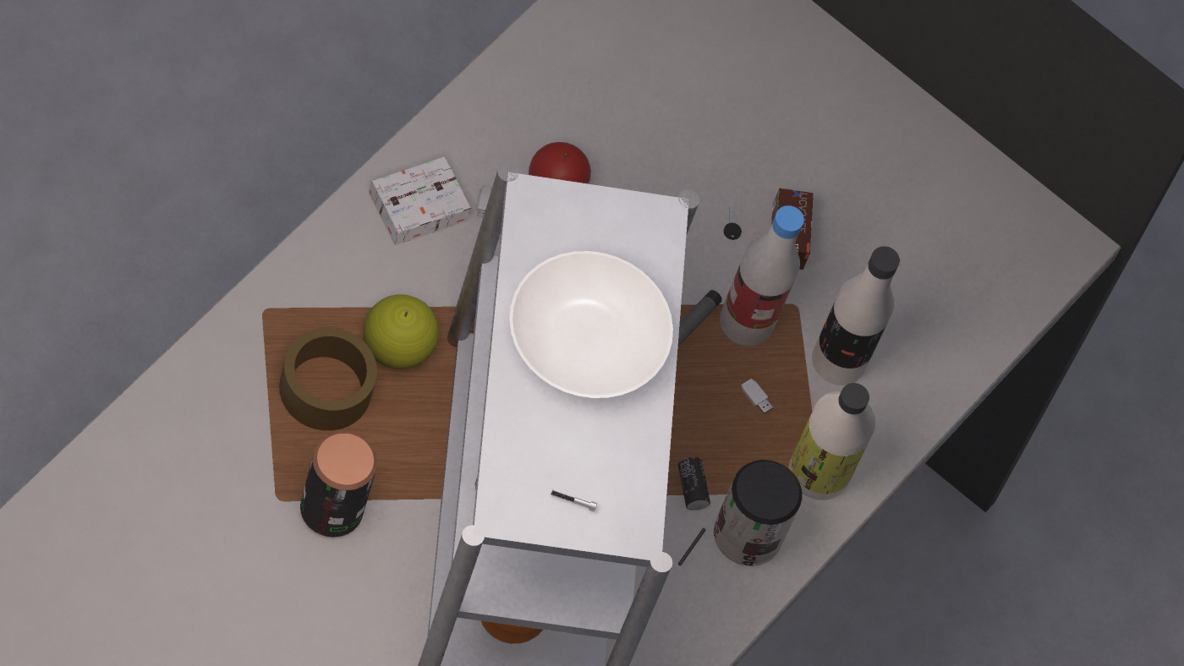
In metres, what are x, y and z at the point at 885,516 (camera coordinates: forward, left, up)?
(5.935, -0.357, -0.223)

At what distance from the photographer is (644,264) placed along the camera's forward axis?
4.848 metres

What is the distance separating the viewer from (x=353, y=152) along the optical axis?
6.047 metres

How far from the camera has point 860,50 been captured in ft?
17.846

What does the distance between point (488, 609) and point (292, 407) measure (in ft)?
1.275

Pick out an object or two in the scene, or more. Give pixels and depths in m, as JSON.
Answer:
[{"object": "bowl", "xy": [591, 324], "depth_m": 4.802}, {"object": "can", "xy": [757, 512], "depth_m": 5.027}]

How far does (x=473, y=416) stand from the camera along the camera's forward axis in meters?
4.934

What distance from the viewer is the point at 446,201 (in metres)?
5.229

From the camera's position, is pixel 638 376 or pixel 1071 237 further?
pixel 1071 237

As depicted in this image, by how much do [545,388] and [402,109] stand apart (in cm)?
137.6

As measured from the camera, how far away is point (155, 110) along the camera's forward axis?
6028mm

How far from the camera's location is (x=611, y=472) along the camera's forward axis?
15.534ft

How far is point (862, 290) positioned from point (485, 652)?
1.791 feet

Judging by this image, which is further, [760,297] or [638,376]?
[760,297]

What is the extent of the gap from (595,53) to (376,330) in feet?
1.538

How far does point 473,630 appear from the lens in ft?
16.458

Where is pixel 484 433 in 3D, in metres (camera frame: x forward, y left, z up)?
(4.732, 0.104, -0.097)
